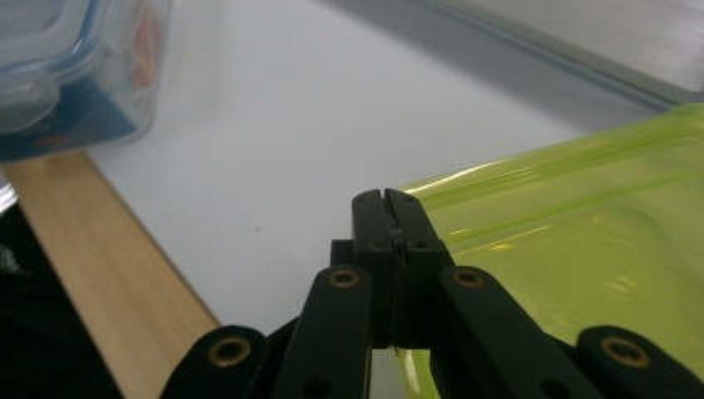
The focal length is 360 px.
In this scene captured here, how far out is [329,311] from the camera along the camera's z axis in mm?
63

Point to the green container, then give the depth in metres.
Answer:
(581, 241), 0.164 metres

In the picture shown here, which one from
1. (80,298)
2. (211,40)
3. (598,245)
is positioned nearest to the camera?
(598,245)

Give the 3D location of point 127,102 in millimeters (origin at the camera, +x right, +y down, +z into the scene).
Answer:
(-141, -62, 226)

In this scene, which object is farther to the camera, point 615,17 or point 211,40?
point 211,40

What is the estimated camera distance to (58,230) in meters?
0.214

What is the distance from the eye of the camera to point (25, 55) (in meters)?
0.189

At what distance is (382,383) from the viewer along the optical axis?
0.478 ft

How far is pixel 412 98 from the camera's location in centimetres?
22.6

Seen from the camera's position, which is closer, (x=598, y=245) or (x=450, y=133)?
(x=598, y=245)

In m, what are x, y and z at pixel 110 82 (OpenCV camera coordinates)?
(-0.142, -0.070, 0.211)

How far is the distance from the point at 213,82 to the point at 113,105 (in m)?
0.067

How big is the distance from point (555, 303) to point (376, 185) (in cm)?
10.1

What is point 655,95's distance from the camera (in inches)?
7.76

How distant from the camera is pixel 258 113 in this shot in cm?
23.8

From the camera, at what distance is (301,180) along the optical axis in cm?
20.7

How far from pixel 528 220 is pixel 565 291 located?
0.036 m

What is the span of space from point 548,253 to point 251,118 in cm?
18.8
